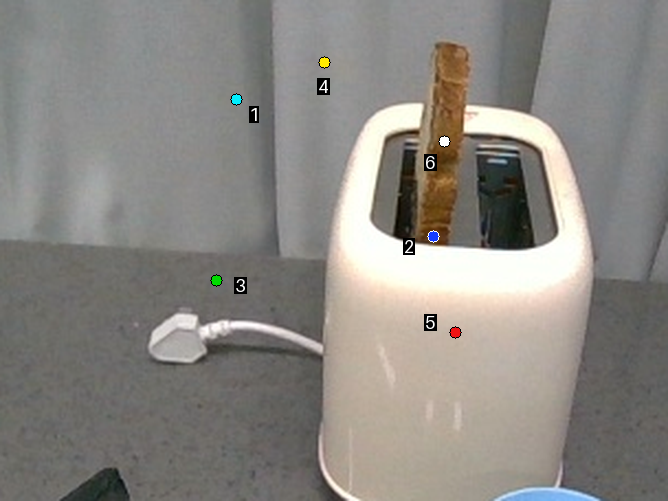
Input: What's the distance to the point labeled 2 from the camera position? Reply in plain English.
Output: Depth: 411 mm.
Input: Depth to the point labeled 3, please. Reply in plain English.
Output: Somewhere near 702 mm.
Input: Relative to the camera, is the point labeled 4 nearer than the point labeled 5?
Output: no
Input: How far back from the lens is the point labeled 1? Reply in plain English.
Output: Maybe 694 mm.
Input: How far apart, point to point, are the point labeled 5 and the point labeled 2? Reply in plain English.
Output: 47 mm or so.
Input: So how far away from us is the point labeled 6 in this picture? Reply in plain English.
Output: 392 mm.
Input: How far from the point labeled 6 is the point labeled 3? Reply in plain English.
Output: Just about 348 mm.
